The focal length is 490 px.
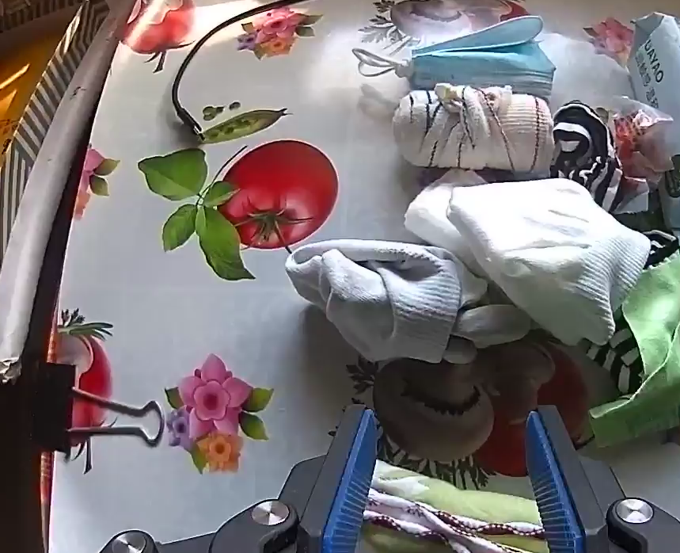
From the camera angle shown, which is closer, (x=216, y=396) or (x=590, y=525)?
(x=590, y=525)

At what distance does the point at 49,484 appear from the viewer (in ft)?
0.76

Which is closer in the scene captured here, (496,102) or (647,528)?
(647,528)

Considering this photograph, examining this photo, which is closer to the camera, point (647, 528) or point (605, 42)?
point (647, 528)

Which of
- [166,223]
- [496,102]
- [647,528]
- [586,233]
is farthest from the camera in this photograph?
[166,223]

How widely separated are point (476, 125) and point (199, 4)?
0.814ft

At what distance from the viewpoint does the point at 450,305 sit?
0.18m

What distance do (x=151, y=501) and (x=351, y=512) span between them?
0.578 ft

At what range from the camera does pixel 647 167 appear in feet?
0.70

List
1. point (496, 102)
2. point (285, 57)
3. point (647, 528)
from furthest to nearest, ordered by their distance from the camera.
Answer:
point (285, 57), point (496, 102), point (647, 528)

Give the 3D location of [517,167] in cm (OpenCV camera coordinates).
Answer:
(8.7, -5.6, 22.9)

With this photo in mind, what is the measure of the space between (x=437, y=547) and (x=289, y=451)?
0.09 metres

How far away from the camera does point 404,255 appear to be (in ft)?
0.63

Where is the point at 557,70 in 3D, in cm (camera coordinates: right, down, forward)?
(13.5, -13.8, 27.4)

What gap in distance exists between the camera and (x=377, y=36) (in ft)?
0.99

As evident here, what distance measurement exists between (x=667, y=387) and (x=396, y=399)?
0.12 m

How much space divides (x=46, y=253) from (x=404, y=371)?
0.884 feet

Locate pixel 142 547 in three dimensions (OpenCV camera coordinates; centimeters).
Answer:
(-3.8, 4.7, 7.3)

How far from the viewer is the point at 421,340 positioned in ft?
0.62

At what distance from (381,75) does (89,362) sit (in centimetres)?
24.3

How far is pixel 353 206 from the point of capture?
0.847ft

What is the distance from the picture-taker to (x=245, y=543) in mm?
74

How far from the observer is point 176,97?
29.7cm
